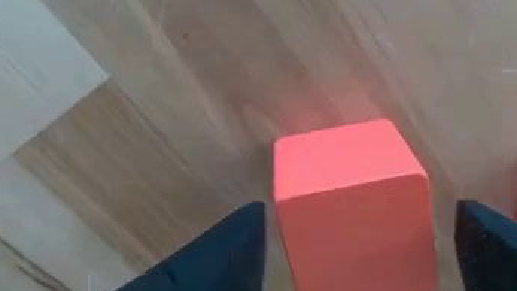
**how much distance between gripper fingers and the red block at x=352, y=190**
2.0cm.

